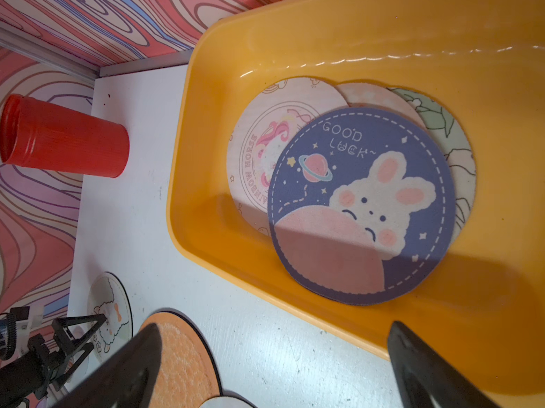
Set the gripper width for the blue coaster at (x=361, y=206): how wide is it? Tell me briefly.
Around 18.4 cm across.

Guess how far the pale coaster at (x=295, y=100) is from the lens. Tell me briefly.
Its depth is about 28.2 cm.

